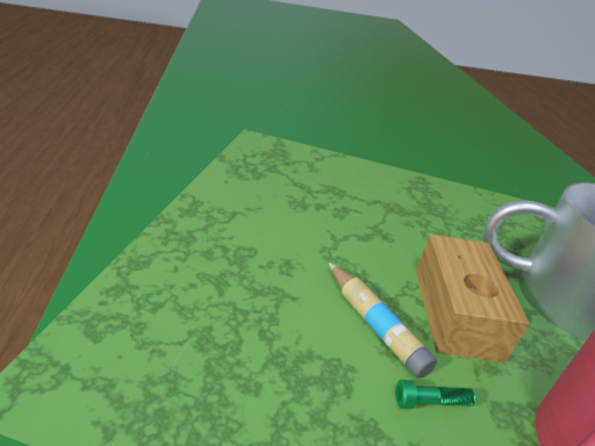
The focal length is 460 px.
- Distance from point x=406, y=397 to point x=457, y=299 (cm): 7.3
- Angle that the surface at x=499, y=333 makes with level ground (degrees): 90
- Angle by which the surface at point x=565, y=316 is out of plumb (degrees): 2
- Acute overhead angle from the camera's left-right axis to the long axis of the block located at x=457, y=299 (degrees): 87
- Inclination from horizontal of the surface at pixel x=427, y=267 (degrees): 90
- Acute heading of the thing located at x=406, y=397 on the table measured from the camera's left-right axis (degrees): 3
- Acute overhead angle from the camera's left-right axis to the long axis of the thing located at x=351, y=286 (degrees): 59
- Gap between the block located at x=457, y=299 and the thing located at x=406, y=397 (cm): 3.2
